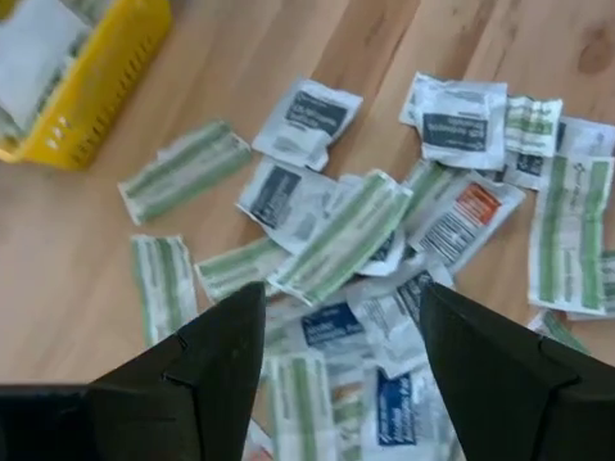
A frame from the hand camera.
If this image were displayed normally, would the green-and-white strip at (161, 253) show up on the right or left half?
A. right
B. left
B. left

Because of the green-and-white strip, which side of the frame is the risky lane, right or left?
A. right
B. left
B. left

